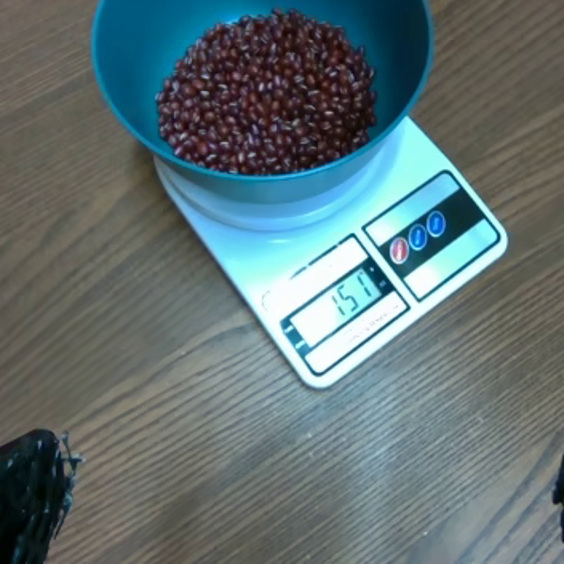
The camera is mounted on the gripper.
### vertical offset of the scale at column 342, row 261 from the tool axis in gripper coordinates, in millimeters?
52 millimeters down

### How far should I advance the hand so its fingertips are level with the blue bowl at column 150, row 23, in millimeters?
Around 250 millimeters

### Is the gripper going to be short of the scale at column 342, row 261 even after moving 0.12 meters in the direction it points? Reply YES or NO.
YES

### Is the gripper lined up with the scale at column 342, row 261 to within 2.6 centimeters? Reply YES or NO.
NO

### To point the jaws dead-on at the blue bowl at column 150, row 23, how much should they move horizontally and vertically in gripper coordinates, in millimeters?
94 millimeters to the left; 73 millimeters up

